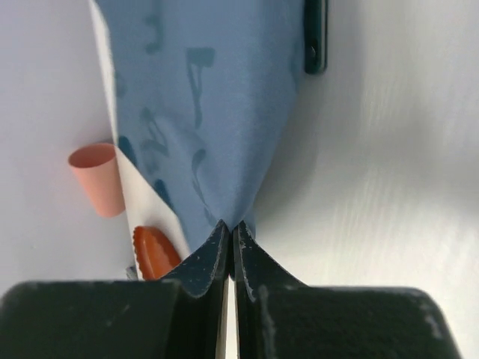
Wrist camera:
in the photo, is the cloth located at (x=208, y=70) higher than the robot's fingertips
Yes.
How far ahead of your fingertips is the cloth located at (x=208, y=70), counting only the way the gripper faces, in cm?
~11.6 cm.
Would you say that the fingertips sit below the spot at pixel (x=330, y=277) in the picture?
No.
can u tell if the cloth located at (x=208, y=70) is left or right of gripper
Left.
